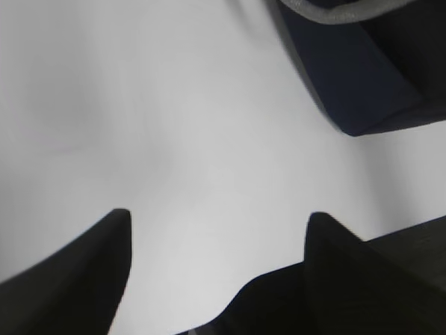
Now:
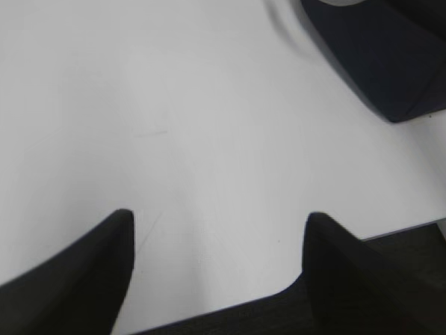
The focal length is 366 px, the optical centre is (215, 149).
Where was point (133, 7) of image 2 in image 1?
[17, 8]
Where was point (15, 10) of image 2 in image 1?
out of view
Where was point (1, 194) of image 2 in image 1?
out of view
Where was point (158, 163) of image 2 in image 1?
hidden
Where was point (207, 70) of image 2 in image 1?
[125, 111]
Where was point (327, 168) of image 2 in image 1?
[259, 229]
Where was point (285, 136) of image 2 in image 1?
[217, 196]
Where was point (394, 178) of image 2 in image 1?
hidden
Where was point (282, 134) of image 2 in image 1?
[213, 194]
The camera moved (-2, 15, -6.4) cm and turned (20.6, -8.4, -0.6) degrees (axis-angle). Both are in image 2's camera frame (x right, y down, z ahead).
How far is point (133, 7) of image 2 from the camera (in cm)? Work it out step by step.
Same point in image 1: (17, 8)
Lens distortion: small
Corrected for the turn = (17, 8) rotated by (-20.6, 8.4, 0.6) degrees = (93, 149)
Disparity in y = 149 - 7 = 142 px
Pixels from centre = 149 - 149 = 0 px
Depth = (focal length * move down - pixels from centre * move ahead) / disparity = (366 * 15 - 0 * (-6.4)) / 142 = (5490 - 0) / 142 = 5490 / 142 = 38.7 cm
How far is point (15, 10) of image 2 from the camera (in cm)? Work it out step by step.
Same point in image 1: out of view, so can't triangulate
Depth ≈ 37.7 cm
